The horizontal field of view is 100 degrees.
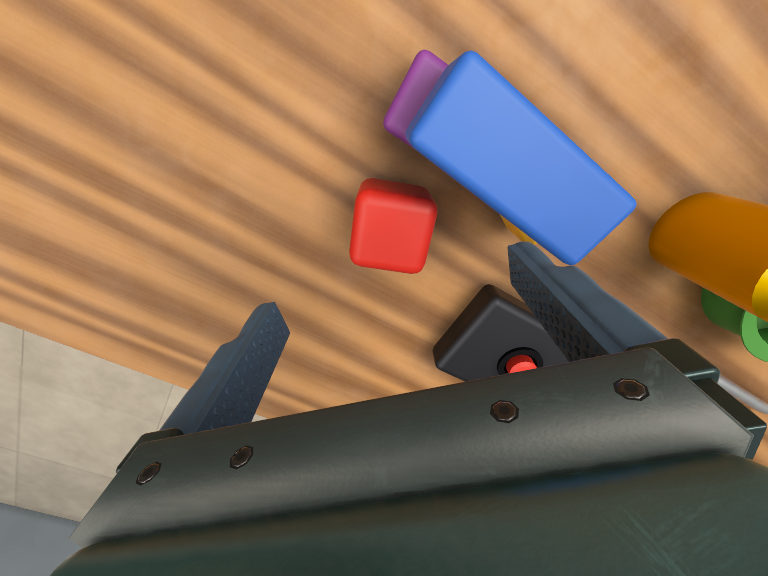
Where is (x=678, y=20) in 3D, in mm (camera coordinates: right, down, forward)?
(201, -182, 218)

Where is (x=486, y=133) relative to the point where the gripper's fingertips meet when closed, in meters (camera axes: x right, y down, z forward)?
(0.049, -0.080, 0.009)

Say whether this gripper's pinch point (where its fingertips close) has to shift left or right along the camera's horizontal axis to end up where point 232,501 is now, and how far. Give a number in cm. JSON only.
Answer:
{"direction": "left", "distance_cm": 2.9}

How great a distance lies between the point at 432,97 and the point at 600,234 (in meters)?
0.12

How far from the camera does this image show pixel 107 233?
29.2 cm

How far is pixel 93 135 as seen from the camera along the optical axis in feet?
0.83

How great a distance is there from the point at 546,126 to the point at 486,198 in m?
0.04

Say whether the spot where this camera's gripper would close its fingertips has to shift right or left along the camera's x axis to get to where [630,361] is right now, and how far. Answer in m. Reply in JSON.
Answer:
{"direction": "right", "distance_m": 0.041}

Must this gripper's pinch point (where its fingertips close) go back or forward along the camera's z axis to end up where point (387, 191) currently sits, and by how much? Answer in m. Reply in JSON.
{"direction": "forward", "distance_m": 0.070}

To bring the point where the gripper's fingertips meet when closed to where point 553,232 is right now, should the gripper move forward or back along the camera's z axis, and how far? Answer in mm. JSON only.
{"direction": "forward", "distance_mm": 33}

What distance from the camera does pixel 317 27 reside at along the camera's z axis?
22.0 centimetres

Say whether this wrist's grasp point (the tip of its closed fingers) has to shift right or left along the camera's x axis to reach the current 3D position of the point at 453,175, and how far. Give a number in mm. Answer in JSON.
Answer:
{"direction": "right", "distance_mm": 35}

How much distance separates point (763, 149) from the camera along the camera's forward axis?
0.26 m

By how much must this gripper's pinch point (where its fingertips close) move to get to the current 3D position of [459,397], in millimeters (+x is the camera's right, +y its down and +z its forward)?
(11, 19, -92)

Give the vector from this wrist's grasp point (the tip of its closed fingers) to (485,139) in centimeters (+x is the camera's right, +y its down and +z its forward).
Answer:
(4.9, -7.8, 1.0)

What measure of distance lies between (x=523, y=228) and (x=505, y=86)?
74 mm

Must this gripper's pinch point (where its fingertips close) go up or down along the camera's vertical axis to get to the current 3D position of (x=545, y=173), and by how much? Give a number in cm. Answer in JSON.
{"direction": "up", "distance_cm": 6.3}

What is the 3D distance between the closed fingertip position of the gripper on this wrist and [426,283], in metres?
0.17

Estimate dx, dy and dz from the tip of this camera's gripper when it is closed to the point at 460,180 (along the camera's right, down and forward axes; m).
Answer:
(0.039, -0.061, 0.022)

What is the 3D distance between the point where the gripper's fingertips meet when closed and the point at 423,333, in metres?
0.20
